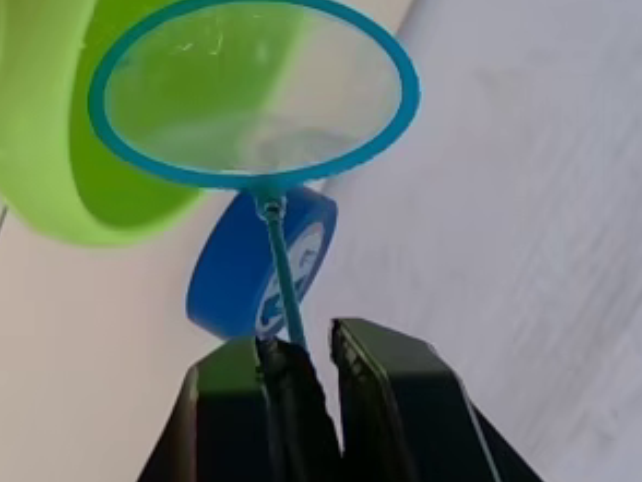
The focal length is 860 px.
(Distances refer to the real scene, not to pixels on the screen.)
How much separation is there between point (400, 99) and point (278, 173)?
38mm

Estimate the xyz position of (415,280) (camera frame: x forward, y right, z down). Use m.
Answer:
(0.677, 0.072, 0.032)

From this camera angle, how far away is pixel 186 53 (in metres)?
0.187

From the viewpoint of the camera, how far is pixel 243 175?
6.97 inches

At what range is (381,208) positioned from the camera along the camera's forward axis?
2.230 ft

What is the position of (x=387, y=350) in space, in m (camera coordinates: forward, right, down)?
(0.081, 0.006, 0.010)

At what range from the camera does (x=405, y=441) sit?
67 mm

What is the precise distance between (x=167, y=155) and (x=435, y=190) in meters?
0.506

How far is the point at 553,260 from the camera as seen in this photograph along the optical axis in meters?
0.646

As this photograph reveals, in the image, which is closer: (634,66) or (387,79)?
(387,79)

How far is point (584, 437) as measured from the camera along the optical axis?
647 mm

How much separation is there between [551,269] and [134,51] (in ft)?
1.690

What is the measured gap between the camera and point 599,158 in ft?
2.070

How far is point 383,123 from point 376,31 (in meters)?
0.030

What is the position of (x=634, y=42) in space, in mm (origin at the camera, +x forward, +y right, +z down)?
(619, 210, -132)

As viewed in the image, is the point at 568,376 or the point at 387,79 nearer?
the point at 387,79

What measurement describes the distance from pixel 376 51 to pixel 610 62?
1.508ft

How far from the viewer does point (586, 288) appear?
2.102ft

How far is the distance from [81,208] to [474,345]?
51.1 centimetres

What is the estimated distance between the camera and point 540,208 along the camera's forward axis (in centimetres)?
64.6
